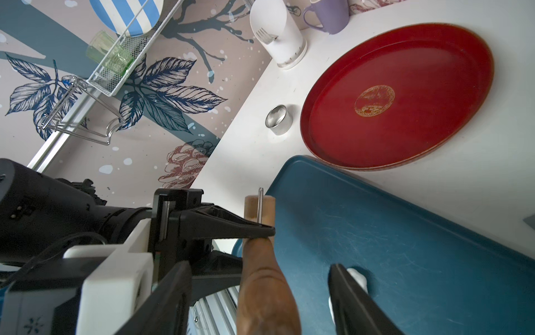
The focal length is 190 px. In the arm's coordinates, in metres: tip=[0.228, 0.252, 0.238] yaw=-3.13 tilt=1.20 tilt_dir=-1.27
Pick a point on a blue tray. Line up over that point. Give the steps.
Blue tray: pixel (450, 283)
Spot straight below the gripper: (371, 300)
Gap right in the image ≈ 0.086 m
Gap up in the image ≈ 0.012 m
Image right, in the arm's axes = (cos(yaw), sin(yaw)) = (cos(-3.13), sin(-3.13)) = (-1.000, -0.012)
Image up, in the arm's axes = (-sin(yaw), cos(yaw)) = (0.012, -1.000)
Move = gap right * image right + gap up * image up = 0.086 * (-1.000, -0.012) + 0.012 * (0.012, -1.000) = (-0.086, -0.013) m
New position = tip + move = (0.228, 0.252) + (-0.086, -0.013) = (0.142, 0.239) m
Length of the move = sqrt((-0.086)^2 + (-0.013)^2) = 0.087 m
Lined up before the move (within 0.02 m)? 0.087 >= 0.02, so no
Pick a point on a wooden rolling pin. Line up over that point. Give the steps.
Wooden rolling pin: pixel (268, 314)
Spot straight below the gripper: (371, 300)
Gap right in the image ≈ 0.012 m (as if seen from straight overhead; perspective puts the point's pixel left of the landing spot)
Gap up in the image ≈ -0.016 m
Image right, in the arm's axes = (cos(yaw), sin(yaw)) = (cos(-3.13), sin(-3.13)) = (-1.000, -0.012)
Image up, in the arm's axes = (-sin(yaw), cos(yaw)) = (0.012, -1.000)
Move = gap right * image right + gap up * image up = 0.012 * (-1.000, -0.012) + (-0.016) * (0.012, -1.000) = (-0.012, 0.016) m
New position = tip + move = (0.228, 0.252) + (-0.012, 0.016) = (0.216, 0.268) m
Length of the move = sqrt((-0.012)^2 + 0.016^2) = 0.02000 m
Lined up before the move (within 0.02 m)? 0.02000 >= 0.02, so no
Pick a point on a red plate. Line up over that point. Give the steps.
Red plate: pixel (404, 90)
Spot straight below the gripper: (371, 300)
Gap right in the image ≈ 0.145 m
Gap up in the image ≈ 0.291 m
Image right, in the arm's axes = (cos(yaw), sin(yaw)) = (cos(-3.13), sin(-3.13)) = (-1.000, -0.012)
Image up, in the arm's axes = (-sin(yaw), cos(yaw)) = (0.012, -1.000)
Move = gap right * image right + gap up * image up = 0.145 * (-1.000, -0.012) + 0.291 * (0.012, -1.000) = (-0.142, -0.293) m
New position = tip + move = (0.228, 0.252) + (-0.142, -0.293) = (0.086, -0.041) m
Length of the move = sqrt((-0.142)^2 + (-0.293)^2) = 0.326 m
Lined up before the move (within 0.02 m)? 0.326 >= 0.02, so no
